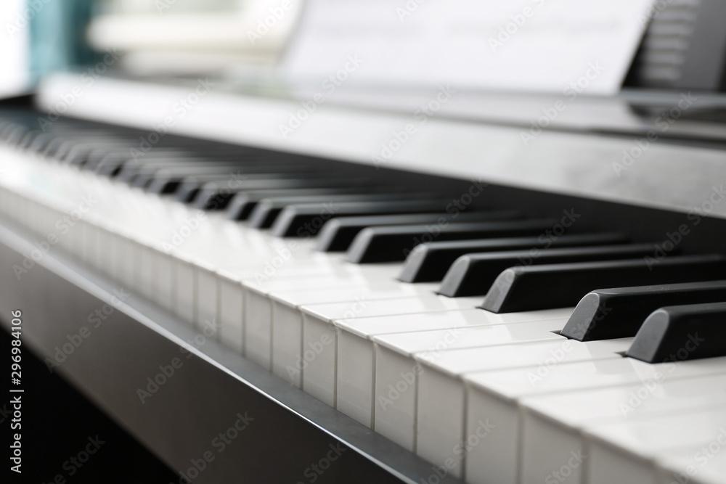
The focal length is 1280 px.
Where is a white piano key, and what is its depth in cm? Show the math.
Position in the image: (372, 327)
Edges: (337, 373), (570, 310)
Size in the image = √((570 − 337)² + (373 − 310)²) = 241 px
Actual size ≈ 6.1 cm
Distance = focal length × actual size ÷ size in the image = 1280 × 6.1 ÷ 241 = 32.4 cm
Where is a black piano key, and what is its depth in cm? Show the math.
Position in the image: (464, 274)
Edges: (398, 276), (623, 235)
Size in the image = √((623 − 398)² + (276 − 235)²) = 229 px
Actual size ≈ 6.8 cm
Distance = focal length × actual size ÷ size in the image = 1280 × 6.8 ÷ 229 = 38.0 cm
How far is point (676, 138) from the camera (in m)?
0.396
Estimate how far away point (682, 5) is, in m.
0.450
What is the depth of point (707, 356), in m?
0.301
